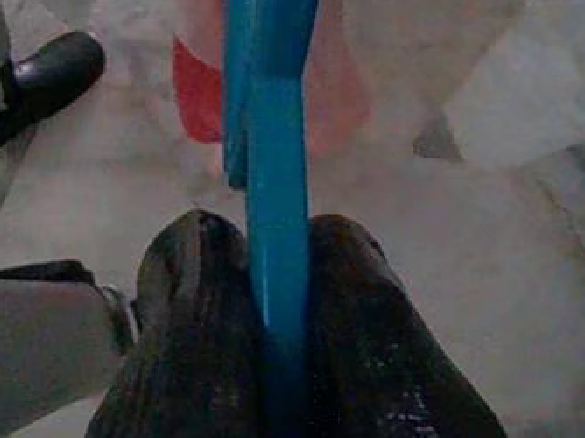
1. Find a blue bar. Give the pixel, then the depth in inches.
column 270, row 142, 3 inches
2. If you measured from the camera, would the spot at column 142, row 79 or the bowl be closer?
not in view
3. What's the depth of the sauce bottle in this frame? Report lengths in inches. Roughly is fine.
not in this picture
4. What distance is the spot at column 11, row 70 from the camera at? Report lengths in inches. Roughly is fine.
around 24 inches
